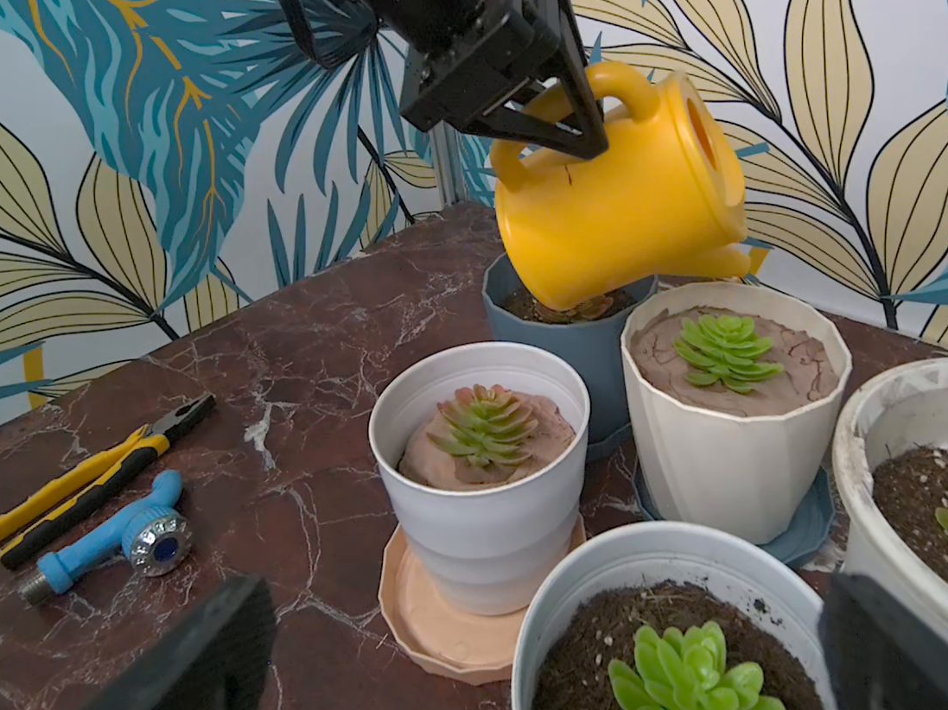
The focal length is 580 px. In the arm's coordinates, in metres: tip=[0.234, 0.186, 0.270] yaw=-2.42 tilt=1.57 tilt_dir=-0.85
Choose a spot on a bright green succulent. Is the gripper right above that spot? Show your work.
Bright green succulent: at (698, 706)
Spot straight below the gripper: below the image
Gap right in the image ≈ 0.043 m
Gap up in the image ≈ 0.058 m
Image right, in the arm's axes = (cos(yaw), sin(yaw)) = (cos(-2.42), sin(-2.42)) = (-0.751, -0.661)
Image up, in the arm's axes = (-sin(yaw), cos(yaw)) = (0.661, -0.751)
Move = gap right * image right + gap up * image up = 0.043 * (-0.751, -0.661) + 0.058 * (0.661, -0.751) = (0.006, -0.072) m
Target = tip + move = (0.234, 0.186) + (0.006, -0.072) = (0.240, 0.114) m
Distance to move = sqrt(0.006^2 + (-0.072)^2) = 0.072 m
Lined up (within 0.02 m)? 0.072 >= 0.02, so no
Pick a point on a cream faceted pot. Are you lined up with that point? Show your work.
Cream faceted pot: at (733, 454)
Spot straight below the gripper: below the image
Gap right in the image ≈ 0.092 m
Gap up in the image ≈ 0.185 m
Image right, in the arm's axes = (cos(yaw), sin(yaw)) = (cos(-2.42), sin(-2.42)) = (-0.751, -0.661)
Image up, in the arm's axes = (-sin(yaw), cos(yaw)) = (0.661, -0.751)
Move = gap right * image right + gap up * image up = 0.092 * (-0.751, -0.661) + 0.185 * (0.661, -0.751) = (0.053, -0.200) m
Target = tip + move = (0.234, 0.186) + (0.053, -0.200) = (0.287, -0.014) m
Distance to move = sqrt(0.053^2 + (-0.200)^2) = 0.207 m
Lined up (within 0.02 m)? 0.207 >= 0.02, so no
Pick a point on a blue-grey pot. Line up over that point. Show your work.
Blue-grey pot: at (536, 336)
Spot straight below the gripper: below the image
Gap right in the image ≈ -0.017 m
Gap up in the image ≈ 0.282 m
Image right, in the arm's axes = (cos(yaw), sin(yaw)) = (cos(-2.42), sin(-2.42)) = (-0.751, -0.661)
Image up, in the arm's axes = (-sin(yaw), cos(yaw)) = (0.661, -0.751)
Move = gap right * image right + gap up * image up = -0.017 * (-0.751, -0.661) + 0.282 * (0.661, -0.751) = (0.199, -0.201) m
Target = tip + move = (0.234, 0.186) + (0.199, -0.201) = (0.433, -0.015) m
Distance to move = sqrt(0.199^2 + (-0.201)^2) = 0.283 m
Lined up before the move (within 0.02 m)? 0.283 >= 0.02, so no
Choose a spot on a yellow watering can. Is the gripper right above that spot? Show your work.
Yellow watering can: at (617, 212)
Spot straight below the gripper: below the image
Gap right in the image ≈ 0.035 m
Gap up in the image ≈ 0.225 m
Image right, in the arm's axes = (cos(yaw), sin(yaw)) = (cos(-2.42), sin(-2.42)) = (-0.751, -0.661)
Image up, in the arm's axes = (-sin(yaw), cos(yaw)) = (0.661, -0.751)
Move = gap right * image right + gap up * image up = 0.035 * (-0.751, -0.661) + 0.225 * (0.661, -0.751) = (0.122, -0.192) m
Target = tip + move = (0.234, 0.186) + (0.122, -0.192) = (0.356, -0.006) m
Distance to move = sqrt(0.122^2 + (-0.192)^2) = 0.227 m
Lined up (within 0.02 m)? 0.227 >= 0.02, so no
